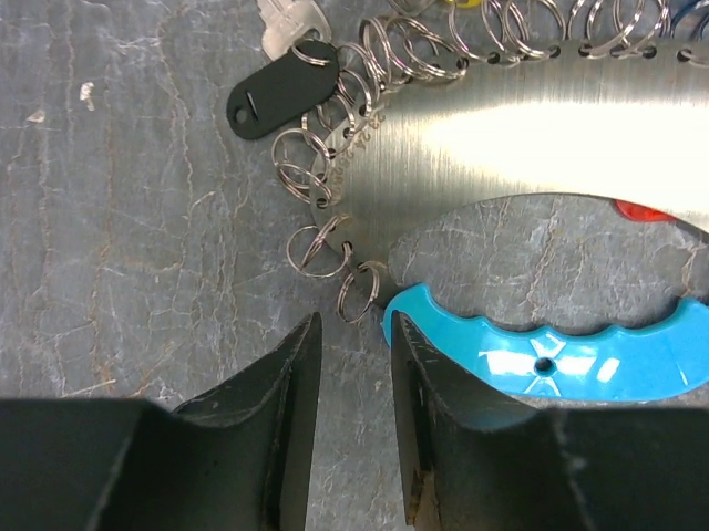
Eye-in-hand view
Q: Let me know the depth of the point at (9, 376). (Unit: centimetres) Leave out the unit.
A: 19.9
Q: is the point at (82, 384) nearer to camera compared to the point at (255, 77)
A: no
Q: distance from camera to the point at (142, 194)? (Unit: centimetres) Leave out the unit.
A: 17.5
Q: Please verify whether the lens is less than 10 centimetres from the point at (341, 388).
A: no
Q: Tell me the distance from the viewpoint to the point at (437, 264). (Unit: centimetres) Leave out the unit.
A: 16.0
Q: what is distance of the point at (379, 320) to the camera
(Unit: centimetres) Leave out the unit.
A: 16.7
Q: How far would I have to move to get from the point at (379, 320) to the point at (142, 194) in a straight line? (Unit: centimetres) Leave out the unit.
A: 10.8
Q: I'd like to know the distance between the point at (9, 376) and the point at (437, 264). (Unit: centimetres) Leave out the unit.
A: 20.1
